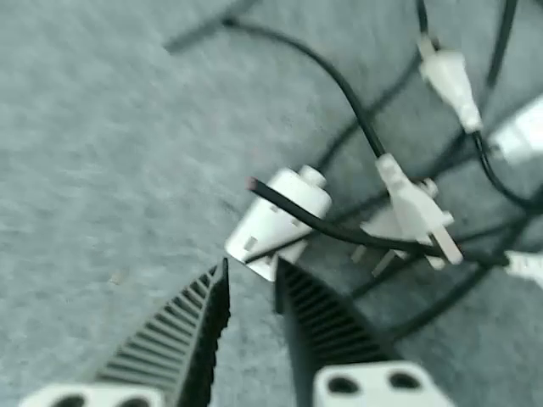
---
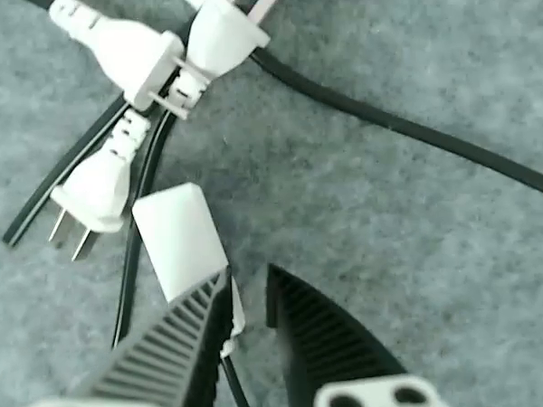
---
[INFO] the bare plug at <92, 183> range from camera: 135 mm
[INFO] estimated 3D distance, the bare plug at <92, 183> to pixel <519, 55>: 157 mm
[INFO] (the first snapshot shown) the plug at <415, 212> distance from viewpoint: 162 mm
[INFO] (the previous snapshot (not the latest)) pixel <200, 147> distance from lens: 203 mm
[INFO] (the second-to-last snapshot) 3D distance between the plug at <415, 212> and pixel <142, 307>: 137 mm
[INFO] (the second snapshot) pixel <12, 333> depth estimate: 150 mm
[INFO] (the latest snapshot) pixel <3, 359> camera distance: 150 mm
